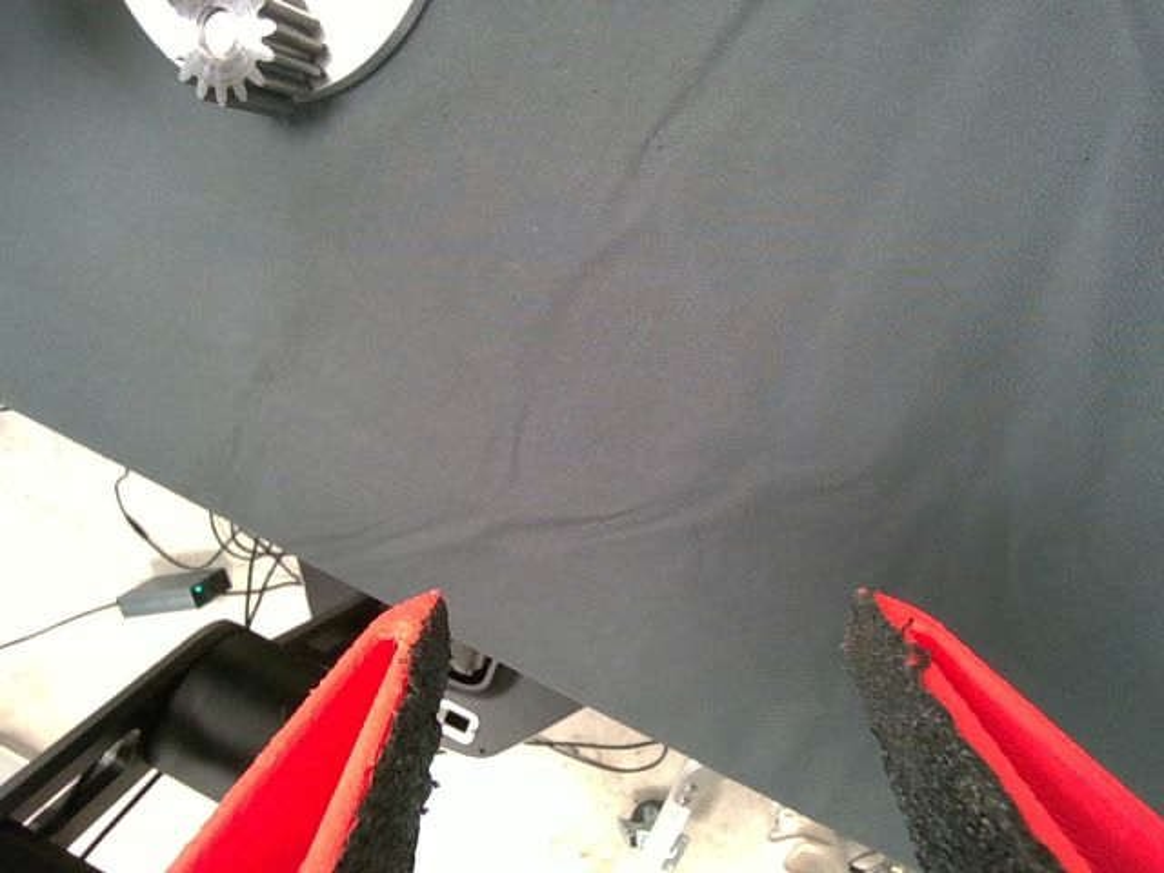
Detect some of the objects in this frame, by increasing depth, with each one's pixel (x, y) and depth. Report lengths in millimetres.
silver metal gear: [246, 53]; 221 mm
black power adapter: [190, 590]; 1500 mm

